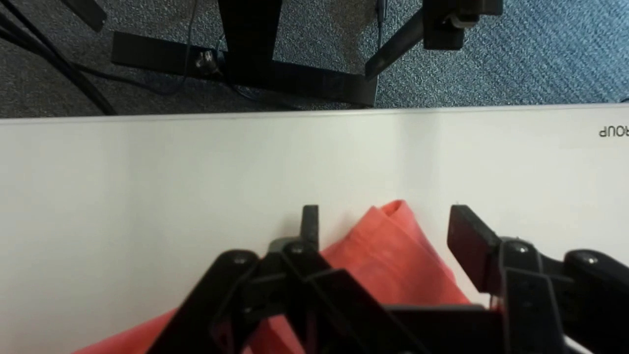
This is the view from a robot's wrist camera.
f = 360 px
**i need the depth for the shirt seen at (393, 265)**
About 0.179 meters from the camera.

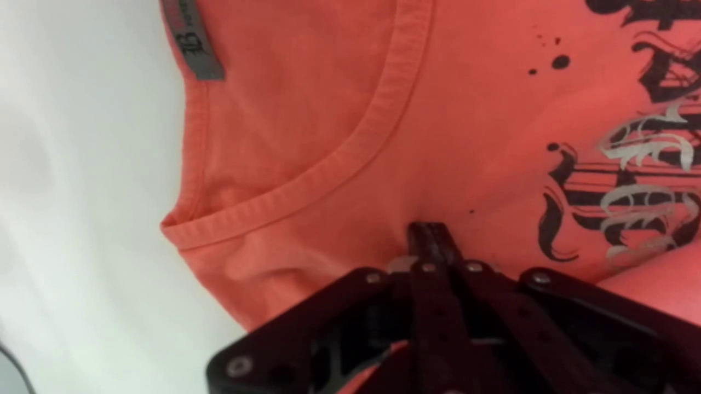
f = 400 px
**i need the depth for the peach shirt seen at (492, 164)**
About 0.151 meters from the camera.

